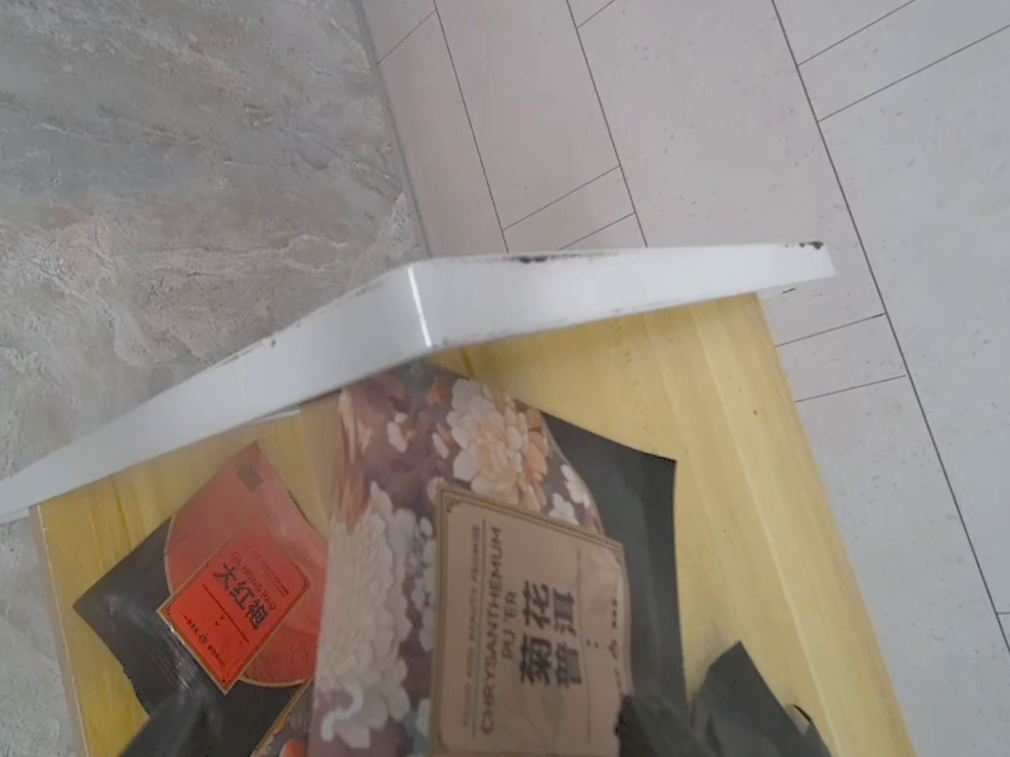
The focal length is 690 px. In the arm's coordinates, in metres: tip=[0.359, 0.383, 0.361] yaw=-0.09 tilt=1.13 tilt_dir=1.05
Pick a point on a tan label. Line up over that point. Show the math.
Tan label: at (523, 638)
Spot straight below the gripper: (415, 725)
Gap right in the picture ≈ 0.015 m
Gap up in the picture ≈ 0.010 m
Picture right, in the arm's axes = (cos(yaw), sin(yaw)) = (cos(-0.09), sin(-0.09)) = (0.996, -0.090)
Picture up, in the arm's axes = (-sin(yaw), cos(yaw)) = (0.090, 0.996)
Move = gap right × picture right + gap up × picture up = 0.015 × (0.996, -0.090) + 0.010 × (0.090, 0.996) = (0.016, 0.009) m
Target = tip + move = (0.359, 0.383) + (0.016, 0.009) = (0.375, 0.392) m
Distance to move = √(0.016² + 0.009²) = 0.018 m
Lined up before the move (within 0.02 m)? 0.018 < 0.02, so yes
